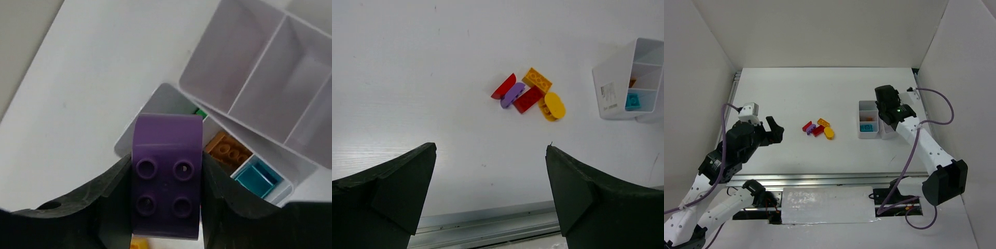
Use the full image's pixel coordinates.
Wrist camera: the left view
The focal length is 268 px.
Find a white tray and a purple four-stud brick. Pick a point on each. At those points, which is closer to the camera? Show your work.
White tray: pixel (217, 52), depth ≈ 25.5 cm
Purple four-stud brick: pixel (167, 181), depth ≈ 12.2 cm
Compare the depths: 12.2 < 25.5
Answer: purple four-stud brick
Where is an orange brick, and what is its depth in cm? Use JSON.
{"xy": [227, 150], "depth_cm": 29.9}
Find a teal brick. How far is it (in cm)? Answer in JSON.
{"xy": [258, 177], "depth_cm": 27.0}
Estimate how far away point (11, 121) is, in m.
0.60
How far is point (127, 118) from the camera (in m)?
0.43
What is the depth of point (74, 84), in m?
0.50
